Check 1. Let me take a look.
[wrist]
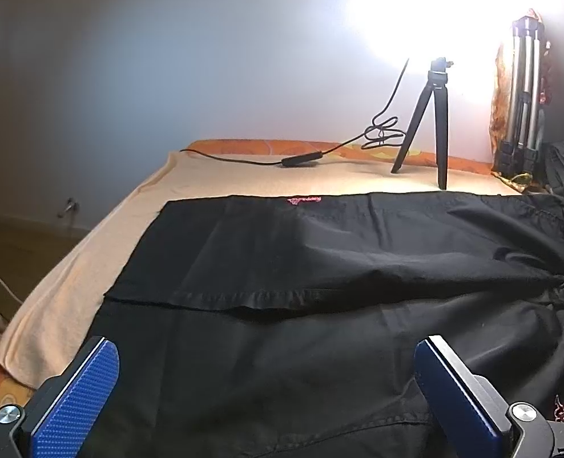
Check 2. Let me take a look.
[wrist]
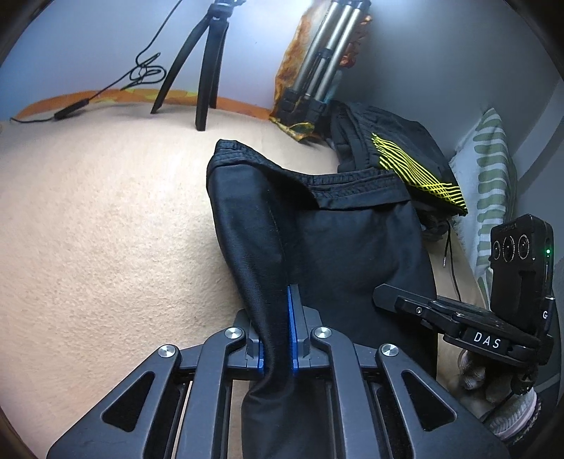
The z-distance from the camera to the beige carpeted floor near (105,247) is 11 centimetres.
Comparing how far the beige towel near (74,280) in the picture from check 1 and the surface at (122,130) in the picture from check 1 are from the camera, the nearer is the beige towel near (74,280) in the picture from check 1.
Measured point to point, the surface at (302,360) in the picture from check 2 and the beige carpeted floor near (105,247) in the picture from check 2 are 14 centimetres apart.
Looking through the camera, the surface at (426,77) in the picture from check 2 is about 30 centimetres away.
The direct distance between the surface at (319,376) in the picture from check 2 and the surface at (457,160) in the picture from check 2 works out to 67 centimetres.
